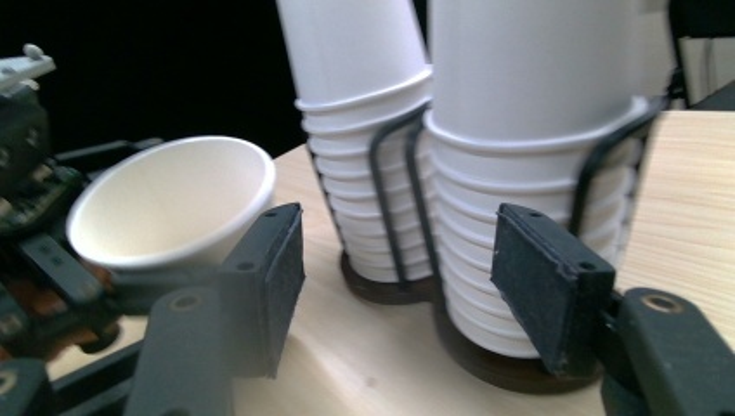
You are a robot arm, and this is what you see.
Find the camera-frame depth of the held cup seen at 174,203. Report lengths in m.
0.204 m

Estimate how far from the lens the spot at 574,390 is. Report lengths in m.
0.186 m

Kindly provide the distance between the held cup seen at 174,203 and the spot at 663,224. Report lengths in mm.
326 mm

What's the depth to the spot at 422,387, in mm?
207 mm

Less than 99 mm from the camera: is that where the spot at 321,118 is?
no

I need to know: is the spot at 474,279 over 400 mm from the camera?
no

